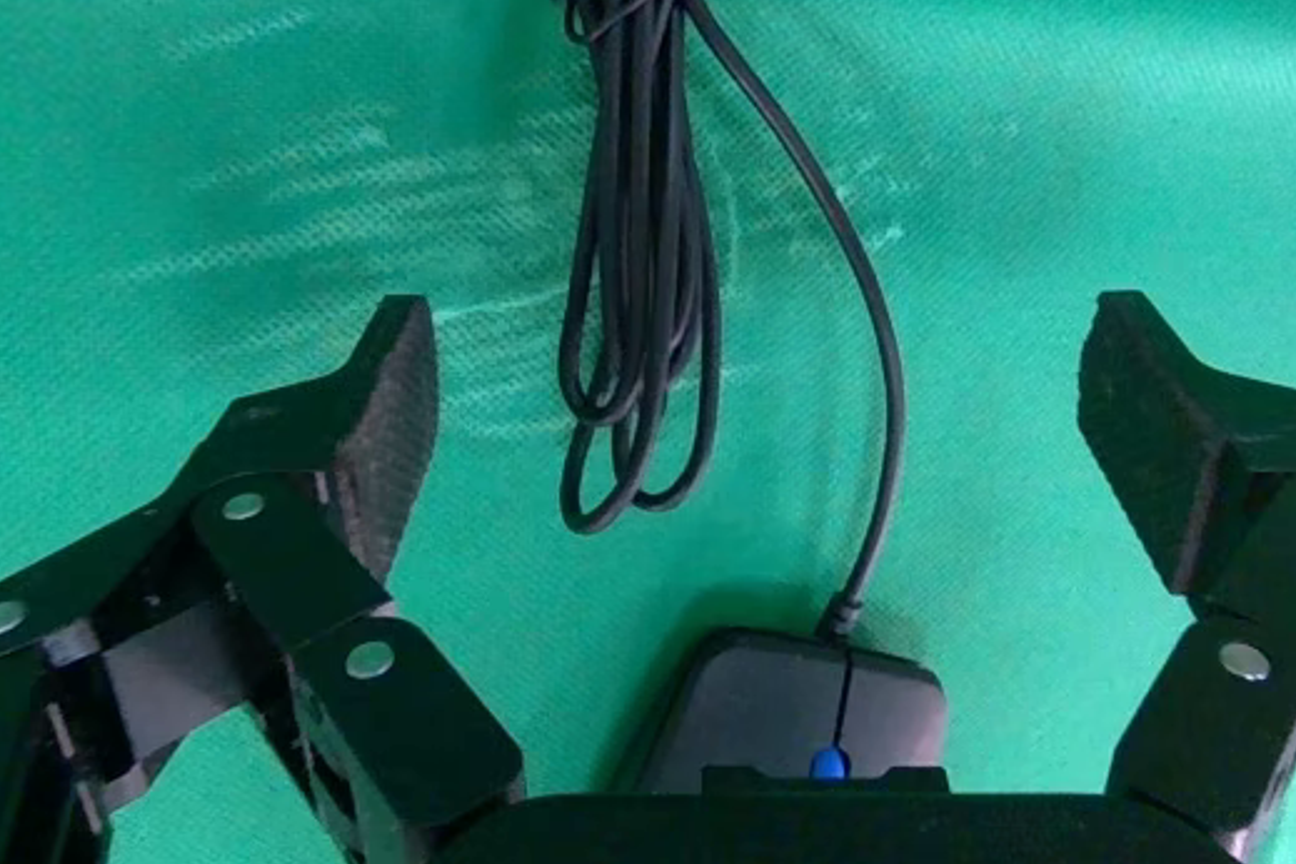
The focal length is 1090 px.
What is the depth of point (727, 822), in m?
0.068
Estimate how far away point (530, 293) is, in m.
0.164
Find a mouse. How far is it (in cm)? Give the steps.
Pixel: (795, 707)
Edges: (662, 711), (945, 711)
Size in the image = 945 - 662 = 283 px
True size: about 5.1 cm
Depth = focal length * true size / size in the image = 1090 * 5.1 / 283 = 19.6 cm
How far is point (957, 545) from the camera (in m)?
0.202
